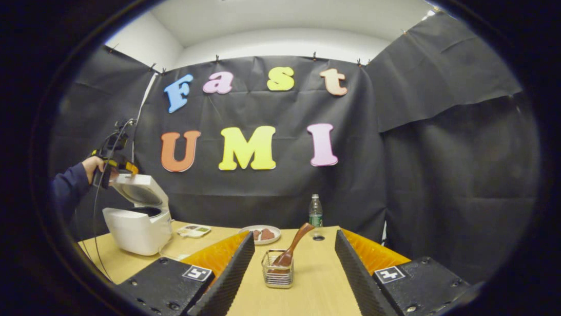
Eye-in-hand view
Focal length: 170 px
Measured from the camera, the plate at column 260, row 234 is twenty-eight inches away.
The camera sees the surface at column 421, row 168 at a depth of twenty-five inches.
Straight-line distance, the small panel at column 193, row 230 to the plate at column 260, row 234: fourteen inches.
